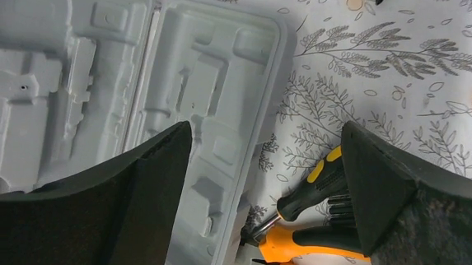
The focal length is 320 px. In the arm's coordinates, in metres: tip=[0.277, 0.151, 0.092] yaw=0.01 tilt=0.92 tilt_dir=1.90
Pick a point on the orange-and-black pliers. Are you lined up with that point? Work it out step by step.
Orange-and-black pliers: at (317, 250)
Where the gripper would land, going straight down: (313, 114)
Offset right in the image ≈ 0.007 m
Offset up in the image ≈ -0.088 m
Image right, in the arm's axes = (cos(yaw), sin(yaw)) = (cos(0.01), sin(0.01)) = (1.000, 0.010)
Image up, in the arm's axes = (-sin(yaw), cos(yaw)) = (-0.010, 1.000)
Move = offset right · image right + offset up · image up = 0.007 · (1.000, 0.010) + (-0.088) · (-0.010, 1.000) = (0.008, -0.088) m
New position = tip + move = (0.277, 0.151) + (0.008, -0.088) = (0.285, 0.063) m
Length of the move = √(0.008² + (-0.088)²) = 0.088 m
Lined up (within 0.02 m)? 0.088 ≥ 0.02, so no
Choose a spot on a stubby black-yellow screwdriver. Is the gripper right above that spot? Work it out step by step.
Stubby black-yellow screwdriver: at (318, 190)
Where the gripper would land, going straight down: (313, 114)
Offset right in the image ≈ 0.009 m
Offset up in the image ≈ -0.047 m
Image right, in the arm's axes = (cos(yaw), sin(yaw)) = (cos(0.01), sin(0.01)) = (1.000, 0.010)
Image up, in the arm's axes = (-sin(yaw), cos(yaw)) = (-0.010, 1.000)
Move = offset right · image right + offset up · image up = 0.009 · (1.000, 0.010) + (-0.047) · (-0.010, 1.000) = (0.009, -0.047) m
New position = tip + move = (0.277, 0.151) + (0.009, -0.047) = (0.286, 0.104) m
Length of the move = √(0.009² + (-0.047)²) = 0.048 m
Lined up (within 0.02 m)? 0.048 ≥ 0.02, so no
